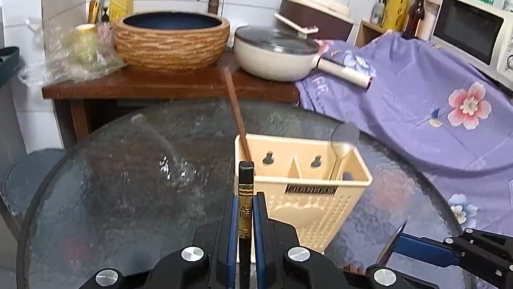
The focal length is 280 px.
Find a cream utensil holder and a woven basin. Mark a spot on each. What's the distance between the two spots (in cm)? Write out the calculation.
Cream utensil holder: pixel (291, 168), depth ≈ 32.9 cm
Woven basin: pixel (153, 41), depth ≈ 70.3 cm
Gap across the image ≈ 42.2 cm
Depth gap = 70.3 − 32.9 = 37.4 cm
Distance = √(gap across the image² + depth gap²) = √(42.2² + 37.4²) = 56.4 cm
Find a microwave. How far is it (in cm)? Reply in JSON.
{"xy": [467, 33], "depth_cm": 74.4}
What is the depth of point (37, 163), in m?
0.734
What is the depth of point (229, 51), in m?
1.069
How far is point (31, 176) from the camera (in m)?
0.682
